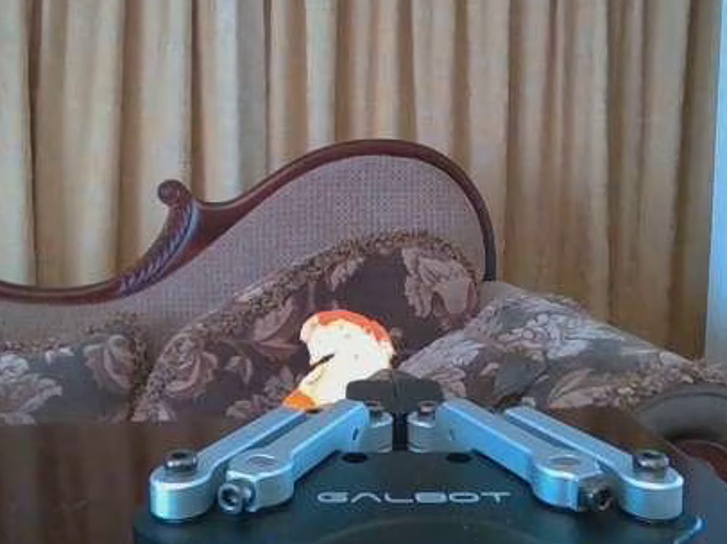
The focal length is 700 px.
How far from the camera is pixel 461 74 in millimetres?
2308

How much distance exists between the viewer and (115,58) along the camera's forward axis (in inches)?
83.04

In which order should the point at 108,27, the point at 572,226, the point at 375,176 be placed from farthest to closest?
the point at 572,226, the point at 108,27, the point at 375,176

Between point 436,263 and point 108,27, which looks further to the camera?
point 108,27

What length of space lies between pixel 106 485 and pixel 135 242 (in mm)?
1858

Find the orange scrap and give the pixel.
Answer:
(341, 349)

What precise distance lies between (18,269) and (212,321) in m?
0.963

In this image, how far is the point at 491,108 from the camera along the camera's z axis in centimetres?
231.5

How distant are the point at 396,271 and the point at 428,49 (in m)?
1.076

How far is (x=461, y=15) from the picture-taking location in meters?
2.279

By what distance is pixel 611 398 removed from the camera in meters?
0.977

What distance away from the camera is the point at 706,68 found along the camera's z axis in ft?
7.924

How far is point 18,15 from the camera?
2.027 meters

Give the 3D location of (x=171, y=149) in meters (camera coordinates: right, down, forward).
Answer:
(-0.599, -0.385, 2.162)

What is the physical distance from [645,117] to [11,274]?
7.112ft

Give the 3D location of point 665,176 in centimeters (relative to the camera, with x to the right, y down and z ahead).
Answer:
(106.5, -34.1, 246.2)

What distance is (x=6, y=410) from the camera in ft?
4.598

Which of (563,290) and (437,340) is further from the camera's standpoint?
(563,290)
